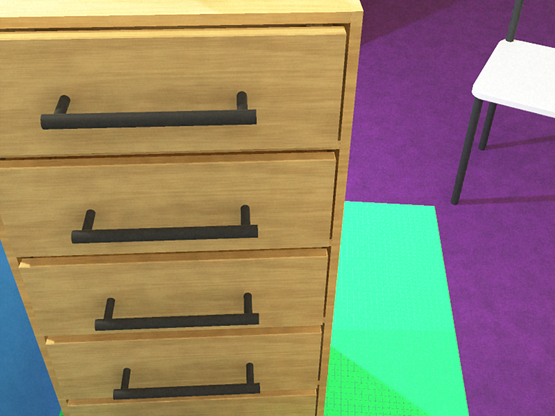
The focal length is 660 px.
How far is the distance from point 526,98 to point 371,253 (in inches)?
45.64

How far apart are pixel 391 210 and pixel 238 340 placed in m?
0.567

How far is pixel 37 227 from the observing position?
57.1 centimetres

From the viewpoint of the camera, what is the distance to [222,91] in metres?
0.495

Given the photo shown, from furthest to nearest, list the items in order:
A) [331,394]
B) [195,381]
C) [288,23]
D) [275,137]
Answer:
1. [331,394]
2. [195,381]
3. [275,137]
4. [288,23]

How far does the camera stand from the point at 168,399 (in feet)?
2.471

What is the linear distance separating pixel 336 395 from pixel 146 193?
0.466 m

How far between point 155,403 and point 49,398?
0.794m

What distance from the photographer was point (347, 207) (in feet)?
3.890

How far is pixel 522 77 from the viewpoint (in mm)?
2097

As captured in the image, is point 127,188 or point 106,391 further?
point 106,391

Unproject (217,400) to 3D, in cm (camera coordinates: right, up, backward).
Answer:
(-6.9, -22.1, -75.5)

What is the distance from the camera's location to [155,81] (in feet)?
1.595

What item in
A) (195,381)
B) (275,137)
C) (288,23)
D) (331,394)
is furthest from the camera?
(331,394)

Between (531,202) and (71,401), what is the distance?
197.4cm

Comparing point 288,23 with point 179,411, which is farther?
point 179,411

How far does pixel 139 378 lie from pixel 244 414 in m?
0.137

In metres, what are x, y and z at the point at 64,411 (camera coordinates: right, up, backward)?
(-0.250, -0.239, -0.771)

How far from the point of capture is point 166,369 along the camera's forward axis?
2.334 ft

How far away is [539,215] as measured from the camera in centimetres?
228.9

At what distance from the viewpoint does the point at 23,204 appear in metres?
0.554

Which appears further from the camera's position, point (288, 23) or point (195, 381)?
point (195, 381)

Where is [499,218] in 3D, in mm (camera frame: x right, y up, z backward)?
(766, -37, -2273)
